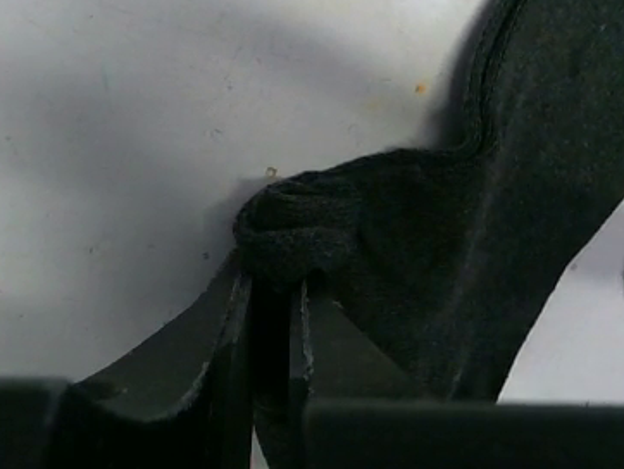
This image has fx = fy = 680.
Q1. Does the spot at pixel column 435, row 257 appear deeper in the image than the spot at pixel column 276, row 109?
A1. yes

Q2. distance camera the spot at pixel column 418, row 202
In m, please. Number only.
A2. 0.168

Q3. Which lies at the greater depth: the spot at pixel column 164, row 90 or the spot at pixel column 354, row 83?
A3. spot at pixel column 354, row 83

